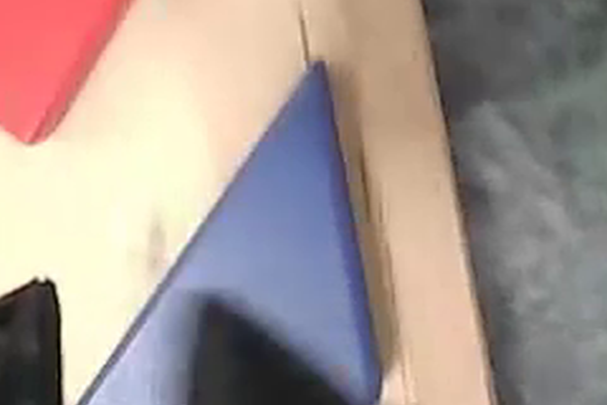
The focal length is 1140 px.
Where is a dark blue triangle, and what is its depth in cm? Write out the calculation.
Pixel: (274, 254)
Edges: (189, 241), (381, 374)
Size in the image = sqrt((381 - 189)**2 + (374 - 241)**2) = 234 px
True size ~ 3.4 cm
Depth = focal length * true size / size in the image = 1140 * 3.4 / 234 = 16.6 cm
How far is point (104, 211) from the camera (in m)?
0.178
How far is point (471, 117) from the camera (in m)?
0.162
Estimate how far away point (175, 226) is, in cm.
17.5
